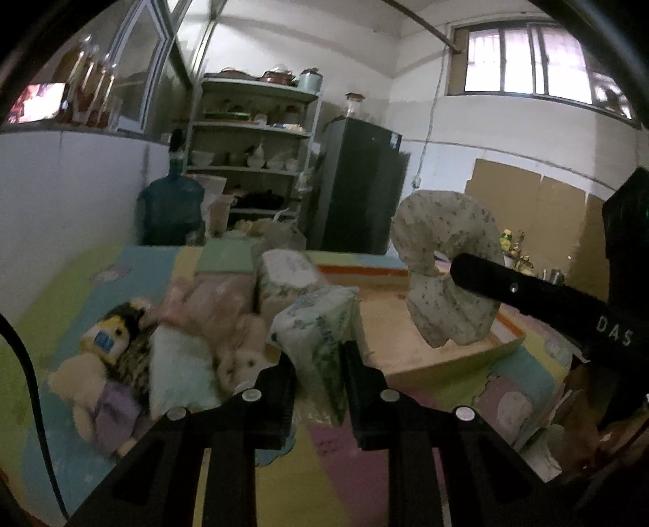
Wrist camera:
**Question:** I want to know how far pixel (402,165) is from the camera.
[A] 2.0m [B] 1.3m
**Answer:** [A]

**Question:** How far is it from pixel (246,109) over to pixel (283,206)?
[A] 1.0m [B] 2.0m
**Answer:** [A]

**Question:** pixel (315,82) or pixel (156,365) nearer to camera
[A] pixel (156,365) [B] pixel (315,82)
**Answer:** [A]

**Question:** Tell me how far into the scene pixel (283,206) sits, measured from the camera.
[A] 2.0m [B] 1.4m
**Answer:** [A]

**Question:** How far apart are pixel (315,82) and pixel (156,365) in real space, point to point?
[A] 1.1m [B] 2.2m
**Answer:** [B]

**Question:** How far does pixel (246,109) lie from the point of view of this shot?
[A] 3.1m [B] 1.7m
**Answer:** [B]

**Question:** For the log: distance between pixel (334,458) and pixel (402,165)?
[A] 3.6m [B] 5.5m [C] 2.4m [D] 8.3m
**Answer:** [C]

